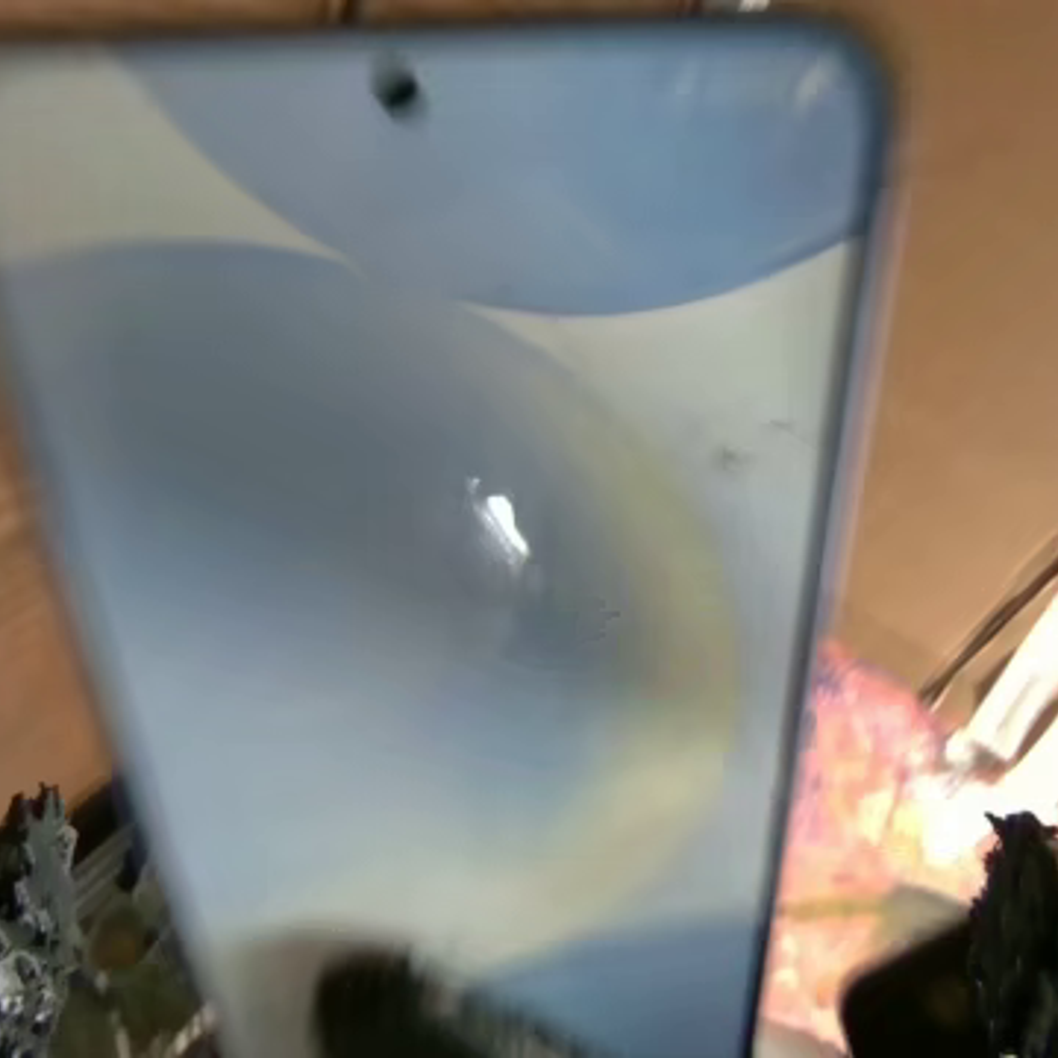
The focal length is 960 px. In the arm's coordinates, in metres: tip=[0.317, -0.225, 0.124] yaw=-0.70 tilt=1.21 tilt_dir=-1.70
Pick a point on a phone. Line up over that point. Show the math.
Phone: pixel (421, 283)
Where the gripper would land: (401, 775)
Error right in the image ≈ 0.033 m
Error up in the image ≈ 0.032 m
Image right, in the arm's axes = (cos(yaw), sin(yaw)) = (cos(-0.70), sin(-0.70)) = (0.765, -0.644)
Image up, in the arm's axes = (-sin(yaw), cos(yaw)) = (0.644, 0.765)
Move = error right × image right + error up × image up = 0.033 × (0.765, -0.644) + 0.032 × (0.644, 0.765) = (0.046, 0.003) m
Goal = tip + move = (0.317, -0.225) + (0.046, 0.003) = (0.363, -0.222) m
Distance to move = √(0.046² + 0.003²) = 0.046 m
Lined up already (within 0.02 m)? 0.046 ≥ 0.02, so no
